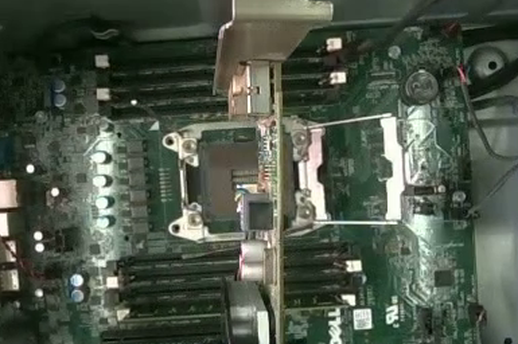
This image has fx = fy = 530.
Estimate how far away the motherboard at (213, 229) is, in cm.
33.5
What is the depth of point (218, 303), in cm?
33.4
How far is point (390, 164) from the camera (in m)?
0.291
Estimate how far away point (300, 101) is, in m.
0.336
